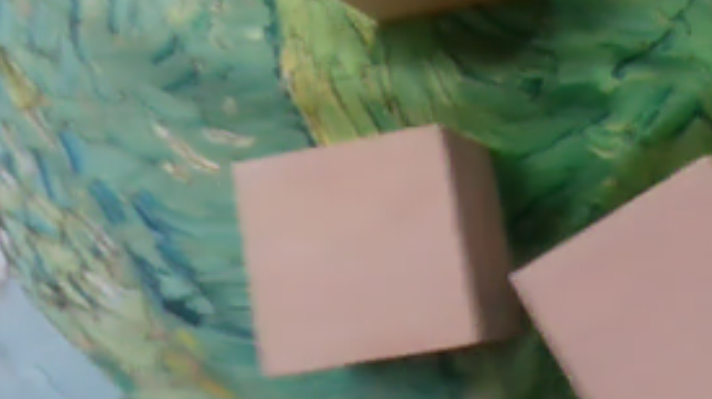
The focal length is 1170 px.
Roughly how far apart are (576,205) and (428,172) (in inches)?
2.39

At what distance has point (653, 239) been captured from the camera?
28.6 cm

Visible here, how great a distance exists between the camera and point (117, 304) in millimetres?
396

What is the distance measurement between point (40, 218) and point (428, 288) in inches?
6.42

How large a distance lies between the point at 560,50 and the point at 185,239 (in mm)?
136

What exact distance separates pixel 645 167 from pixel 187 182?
0.491 ft

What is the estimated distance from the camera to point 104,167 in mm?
401

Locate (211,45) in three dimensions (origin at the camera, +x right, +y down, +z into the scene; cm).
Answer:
(-4.7, -5.1, 38.9)

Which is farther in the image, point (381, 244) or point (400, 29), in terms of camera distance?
point (400, 29)

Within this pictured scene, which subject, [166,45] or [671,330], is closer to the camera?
[671,330]

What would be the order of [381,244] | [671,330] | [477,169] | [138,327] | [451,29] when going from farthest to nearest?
1. [138,327]
2. [451,29]
3. [477,169]
4. [381,244]
5. [671,330]

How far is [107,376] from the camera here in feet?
1.30

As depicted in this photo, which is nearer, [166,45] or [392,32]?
[392,32]

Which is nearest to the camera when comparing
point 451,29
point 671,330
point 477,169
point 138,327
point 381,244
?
point 671,330

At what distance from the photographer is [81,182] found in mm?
404

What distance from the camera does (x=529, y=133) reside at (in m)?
0.35

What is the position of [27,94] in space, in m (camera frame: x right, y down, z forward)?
(-0.110, -0.036, 0.413)

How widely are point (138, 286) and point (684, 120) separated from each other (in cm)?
18.4

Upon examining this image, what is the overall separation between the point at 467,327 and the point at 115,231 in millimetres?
148

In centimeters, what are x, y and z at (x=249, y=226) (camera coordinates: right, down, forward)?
(-2.8, 0.7, 32.1)

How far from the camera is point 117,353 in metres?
0.40

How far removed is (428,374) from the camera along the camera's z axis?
35.9 cm

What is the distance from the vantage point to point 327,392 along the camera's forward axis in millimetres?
369
